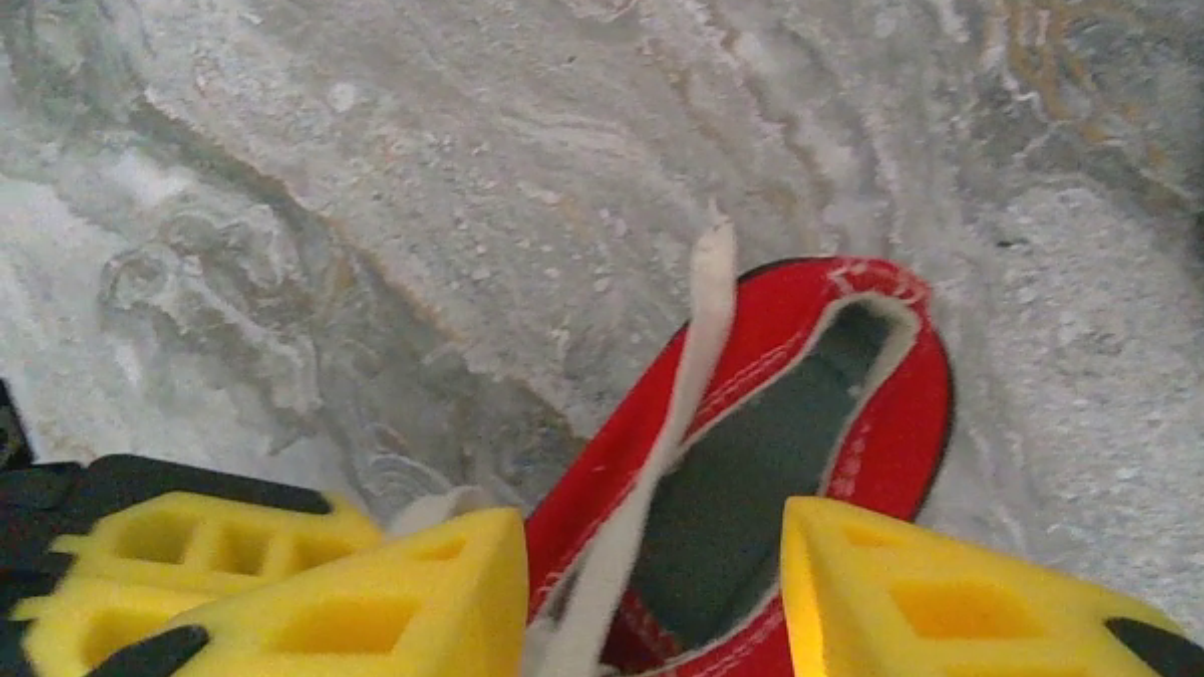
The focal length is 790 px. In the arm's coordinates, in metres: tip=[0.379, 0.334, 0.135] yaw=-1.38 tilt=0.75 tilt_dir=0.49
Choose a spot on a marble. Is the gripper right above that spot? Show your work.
Marble: at (394, 61)
Spot straight below the gripper: (734, 510)
Error right in the image ≈ -0.115 m
Error up in the image ≈ 0.138 m
Image right, in the arm's axes = (cos(yaw), sin(yaw)) = (cos(-1.38), sin(-1.38)) = (0.190, -0.982)
Image up, in the arm's axes = (-sin(yaw), cos(yaw)) = (0.982, 0.190)
Move = error right × image right + error up × image up = -0.115 × (0.190, -0.982) + 0.138 × (0.982, 0.190) = (0.114, 0.139) m
Goal = tip + move = (0.379, 0.334) + (0.114, 0.139) = (0.493, 0.473) m
Distance to move = √(0.114² + 0.139²) = 0.180 m
Lined up (within 0.02 m)? 0.180 ≥ 0.02, so no
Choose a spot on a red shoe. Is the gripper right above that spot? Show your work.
Red shoe: at (827, 394)
Spot straight below the gripper: (734, 510)
Error right in the image ≈ 0.019 m
Error up in the image ≈ 0.021 m
Image right, in the arm's axes = (cos(yaw), sin(yaw)) = (cos(-1.38), sin(-1.38)) = (0.190, -0.982)
Image up, in the arm's axes = (-sin(yaw), cos(yaw)) = (0.982, 0.190)
Move = error right × image right + error up × image up = 0.019 × (0.190, -0.982) + 0.021 × (0.982, 0.190) = (0.024, -0.015) m
Goal = tip + move = (0.379, 0.334) + (0.024, -0.015) = (0.403, 0.319) m
Distance to move = √(0.024² + (-0.015)²) = 0.028 m
Lined up (within 0.02 m)? 0.028 ≥ 0.02, so no
